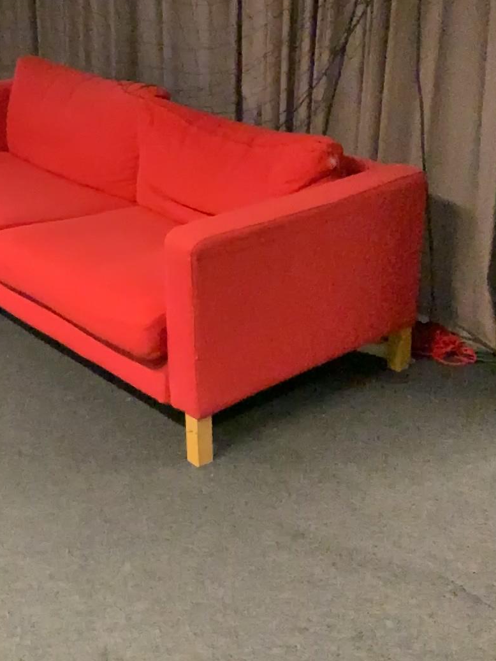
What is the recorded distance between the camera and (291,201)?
2648mm

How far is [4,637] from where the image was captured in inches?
83.5

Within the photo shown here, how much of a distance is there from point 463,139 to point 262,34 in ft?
2.69

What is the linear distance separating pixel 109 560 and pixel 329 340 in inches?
35.7

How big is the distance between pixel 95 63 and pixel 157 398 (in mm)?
2139

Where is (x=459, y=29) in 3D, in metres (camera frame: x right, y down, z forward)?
(0.62, -0.89, 3.00)

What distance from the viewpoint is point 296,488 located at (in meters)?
2.63

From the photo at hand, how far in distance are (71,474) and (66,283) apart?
544 millimetres

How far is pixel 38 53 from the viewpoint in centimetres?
457

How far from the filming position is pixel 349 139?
10.9ft

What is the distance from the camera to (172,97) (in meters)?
4.04

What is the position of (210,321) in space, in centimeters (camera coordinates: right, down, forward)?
(-10, -2, 259)

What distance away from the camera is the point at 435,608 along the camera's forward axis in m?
2.24

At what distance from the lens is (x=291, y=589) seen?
228cm

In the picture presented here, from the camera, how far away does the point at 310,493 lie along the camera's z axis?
2.61 meters

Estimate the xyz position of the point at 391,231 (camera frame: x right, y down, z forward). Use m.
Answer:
(0.41, -0.29, 2.96)
